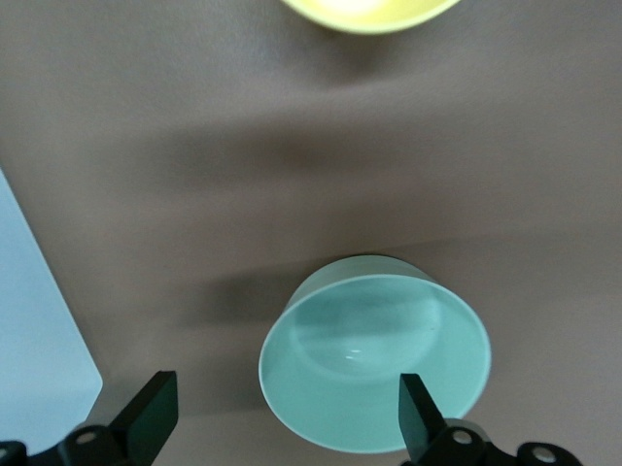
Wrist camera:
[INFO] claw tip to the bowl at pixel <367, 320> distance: 3 inches.
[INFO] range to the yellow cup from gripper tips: 6 inches.
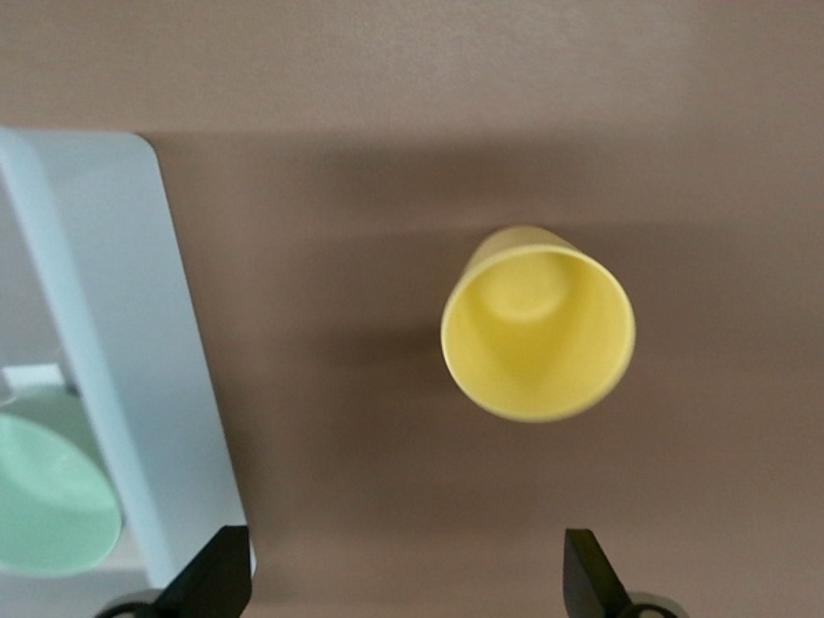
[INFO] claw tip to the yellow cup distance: 6 inches.
